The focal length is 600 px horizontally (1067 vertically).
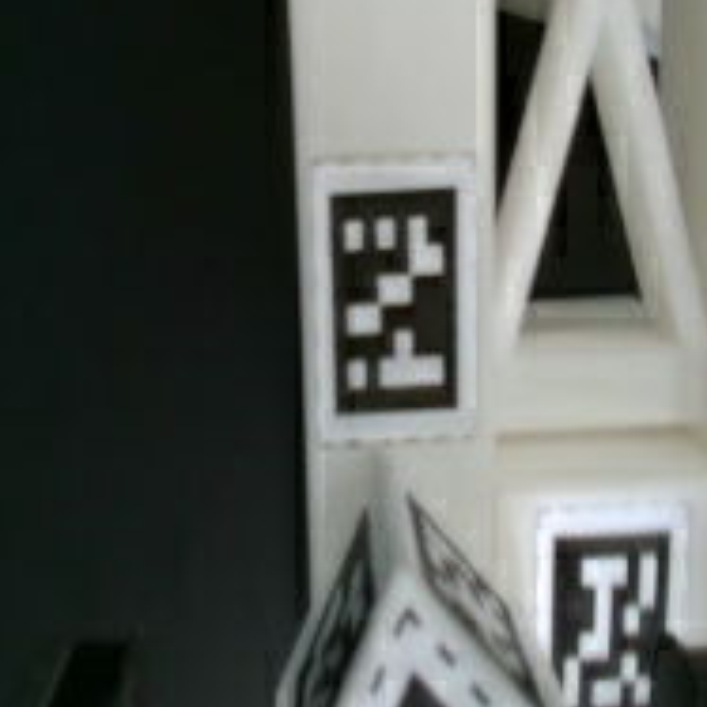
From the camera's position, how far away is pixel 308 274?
0.090 metres

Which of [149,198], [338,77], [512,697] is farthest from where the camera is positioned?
[149,198]

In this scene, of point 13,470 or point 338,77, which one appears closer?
point 338,77

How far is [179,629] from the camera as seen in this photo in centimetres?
20.6

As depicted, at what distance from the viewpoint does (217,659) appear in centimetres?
20.7

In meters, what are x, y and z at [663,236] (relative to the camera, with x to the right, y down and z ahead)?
(0.051, -0.011, 0.097)

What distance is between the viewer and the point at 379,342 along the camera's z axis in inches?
3.60

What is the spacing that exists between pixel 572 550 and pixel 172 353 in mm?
139

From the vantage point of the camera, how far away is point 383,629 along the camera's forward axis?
6.5cm

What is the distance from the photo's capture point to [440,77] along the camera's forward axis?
0.087 m

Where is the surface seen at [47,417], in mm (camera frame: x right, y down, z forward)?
(-100, 12, 197)

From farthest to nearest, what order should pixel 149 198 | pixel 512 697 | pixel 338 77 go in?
pixel 149 198, pixel 338 77, pixel 512 697

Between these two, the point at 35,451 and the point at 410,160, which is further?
the point at 35,451

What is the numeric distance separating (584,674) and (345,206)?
57 mm

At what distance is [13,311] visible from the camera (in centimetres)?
19.3

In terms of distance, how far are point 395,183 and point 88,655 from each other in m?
0.056

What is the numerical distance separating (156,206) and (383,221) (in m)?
0.121

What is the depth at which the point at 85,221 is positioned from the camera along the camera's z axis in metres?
0.190

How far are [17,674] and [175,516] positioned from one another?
6.4 centimetres

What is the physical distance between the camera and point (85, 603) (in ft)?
0.670

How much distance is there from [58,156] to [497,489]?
0.154 m

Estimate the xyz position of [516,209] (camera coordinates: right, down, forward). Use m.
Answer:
(0.027, -0.013, 0.097)

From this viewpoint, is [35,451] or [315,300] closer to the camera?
[315,300]
